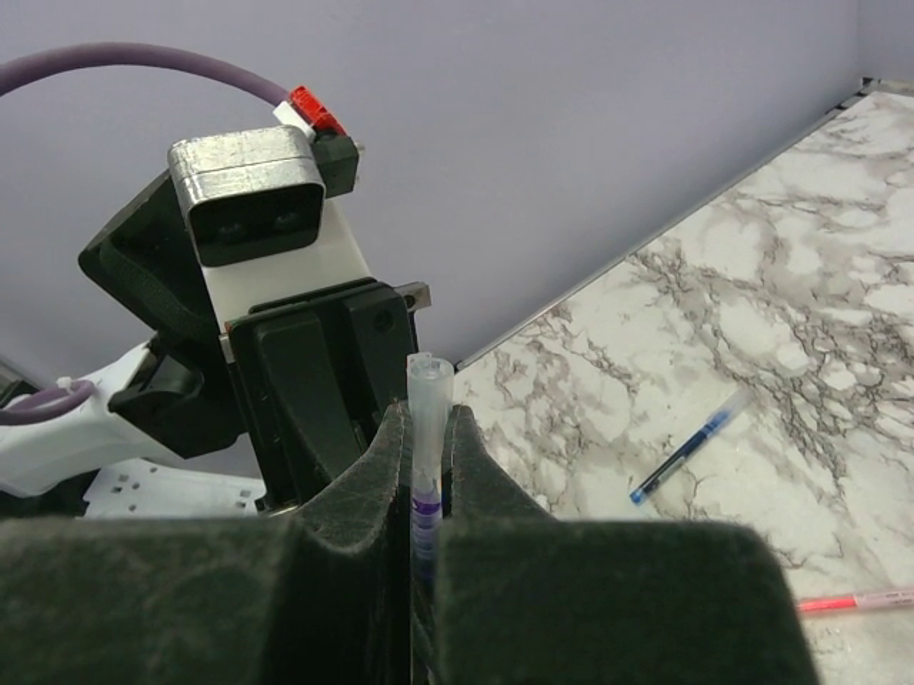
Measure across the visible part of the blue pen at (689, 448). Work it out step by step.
Actual size ≈ 14.4 cm
Edge pixels: (634, 502), (748, 392)
Size in pixels = √((748 − 634)² + (502 − 392)²) = 158 px
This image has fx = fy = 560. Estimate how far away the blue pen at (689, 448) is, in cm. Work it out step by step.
Depth = focal length × actual size / size in pixels = 560 × 14.4 / 158 = 51.0 cm
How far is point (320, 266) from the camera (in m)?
0.208
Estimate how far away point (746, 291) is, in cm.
57.6
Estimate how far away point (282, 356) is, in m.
0.183
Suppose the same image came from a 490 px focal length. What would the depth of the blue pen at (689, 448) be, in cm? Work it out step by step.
Depth = focal length × actual size / size in pixels = 490 × 14.4 / 158 = 44.7 cm
